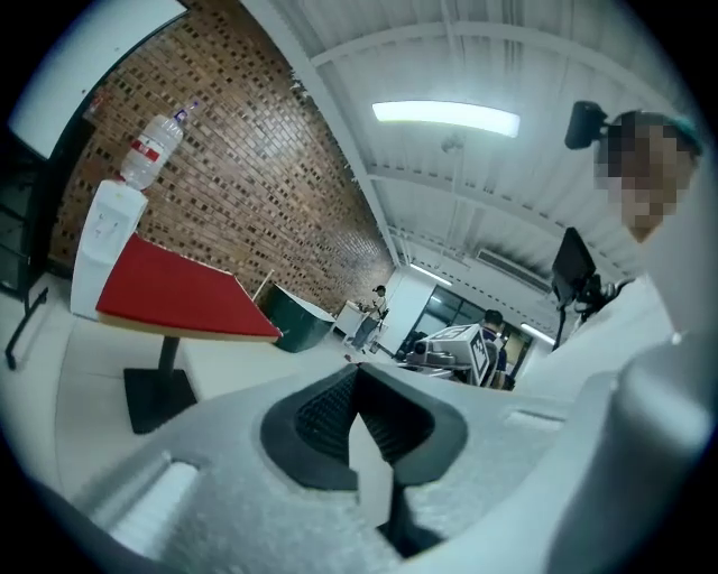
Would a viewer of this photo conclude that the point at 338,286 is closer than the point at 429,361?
No

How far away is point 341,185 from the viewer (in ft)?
7.028

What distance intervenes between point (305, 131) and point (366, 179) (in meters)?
1.248

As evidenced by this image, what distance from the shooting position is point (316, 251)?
2.372m

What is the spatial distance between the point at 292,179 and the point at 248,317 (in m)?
1.569

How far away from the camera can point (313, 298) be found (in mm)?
2801

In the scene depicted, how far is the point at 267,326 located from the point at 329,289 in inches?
94.91

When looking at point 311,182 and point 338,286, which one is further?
point 338,286

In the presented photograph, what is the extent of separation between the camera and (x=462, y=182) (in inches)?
70.63

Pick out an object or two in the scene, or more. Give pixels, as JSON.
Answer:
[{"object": "tablecloth", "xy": [181, 294]}]

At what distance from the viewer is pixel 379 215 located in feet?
10.593

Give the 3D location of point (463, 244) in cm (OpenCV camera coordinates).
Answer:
(204.3, -72.0, 297.4)

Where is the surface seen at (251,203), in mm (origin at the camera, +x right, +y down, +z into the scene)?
(-1002, -736, 1361)

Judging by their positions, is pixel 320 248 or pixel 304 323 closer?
pixel 304 323

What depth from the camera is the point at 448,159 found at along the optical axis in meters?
1.633

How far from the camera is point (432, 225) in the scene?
3.022 meters

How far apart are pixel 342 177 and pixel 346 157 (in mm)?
272

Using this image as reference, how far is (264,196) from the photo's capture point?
4.674ft
